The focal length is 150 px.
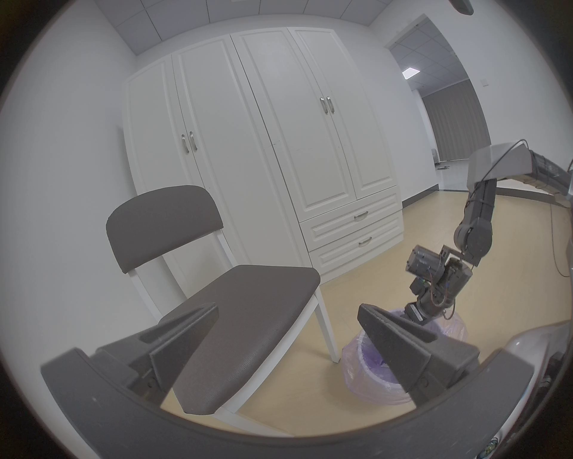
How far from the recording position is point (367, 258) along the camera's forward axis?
101.0cm

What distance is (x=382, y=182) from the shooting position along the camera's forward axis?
90.6 cm

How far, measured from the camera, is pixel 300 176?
2.620 ft

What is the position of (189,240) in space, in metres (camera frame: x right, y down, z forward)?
(-0.332, 0.035, 0.477)

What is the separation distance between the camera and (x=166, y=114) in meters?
0.575

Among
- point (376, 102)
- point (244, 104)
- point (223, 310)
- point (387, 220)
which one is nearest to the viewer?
point (223, 310)

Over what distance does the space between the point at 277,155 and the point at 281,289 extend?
66.5cm

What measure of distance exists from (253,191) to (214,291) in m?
0.518

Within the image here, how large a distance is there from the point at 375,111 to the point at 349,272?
1.128m

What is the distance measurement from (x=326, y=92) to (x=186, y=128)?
819mm

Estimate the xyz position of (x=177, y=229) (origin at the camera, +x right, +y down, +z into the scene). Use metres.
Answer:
(-0.354, -0.003, 0.442)

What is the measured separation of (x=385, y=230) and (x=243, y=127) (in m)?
1.104

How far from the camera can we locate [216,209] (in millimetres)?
565

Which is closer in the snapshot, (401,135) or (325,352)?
(325,352)

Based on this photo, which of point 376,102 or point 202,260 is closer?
point 202,260

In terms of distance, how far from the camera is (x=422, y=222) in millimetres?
1165

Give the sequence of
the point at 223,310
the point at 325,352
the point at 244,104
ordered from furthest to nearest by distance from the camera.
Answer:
the point at 244,104, the point at 325,352, the point at 223,310

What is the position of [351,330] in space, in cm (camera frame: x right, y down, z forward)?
(29.0, 44.2, 57.9)

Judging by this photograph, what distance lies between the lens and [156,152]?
0.611 m

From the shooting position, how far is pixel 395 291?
665 mm

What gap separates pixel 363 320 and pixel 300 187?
786 millimetres

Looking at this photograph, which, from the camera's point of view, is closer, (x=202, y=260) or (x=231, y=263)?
(x=231, y=263)

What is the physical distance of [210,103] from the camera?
2.034 feet
